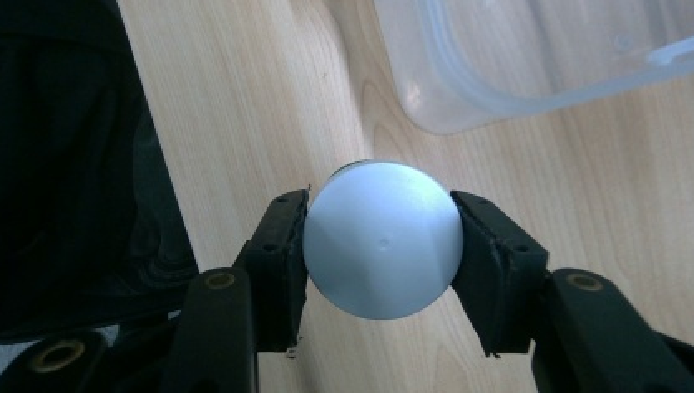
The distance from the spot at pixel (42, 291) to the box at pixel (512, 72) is 0.390 m.
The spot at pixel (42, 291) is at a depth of 0.290 m.
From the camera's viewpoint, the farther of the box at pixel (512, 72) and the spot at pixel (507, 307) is the box at pixel (512, 72).
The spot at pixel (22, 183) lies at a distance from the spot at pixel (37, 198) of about 0.017 m.
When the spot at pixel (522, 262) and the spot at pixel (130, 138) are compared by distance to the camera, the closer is the spot at pixel (522, 262).
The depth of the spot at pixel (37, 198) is 0.257 m.
